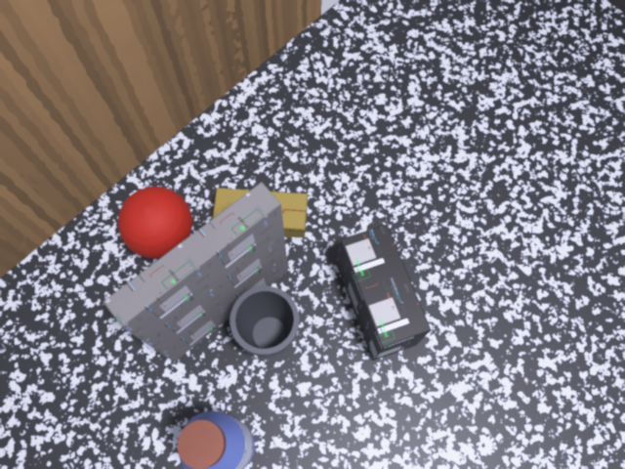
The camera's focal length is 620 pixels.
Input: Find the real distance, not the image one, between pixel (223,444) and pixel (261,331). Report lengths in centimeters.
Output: 17.3
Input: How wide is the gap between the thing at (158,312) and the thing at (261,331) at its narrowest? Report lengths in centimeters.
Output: 0.7
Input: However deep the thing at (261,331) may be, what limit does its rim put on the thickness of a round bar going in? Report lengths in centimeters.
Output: 4.8
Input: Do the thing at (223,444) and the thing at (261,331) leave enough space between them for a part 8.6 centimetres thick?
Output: No
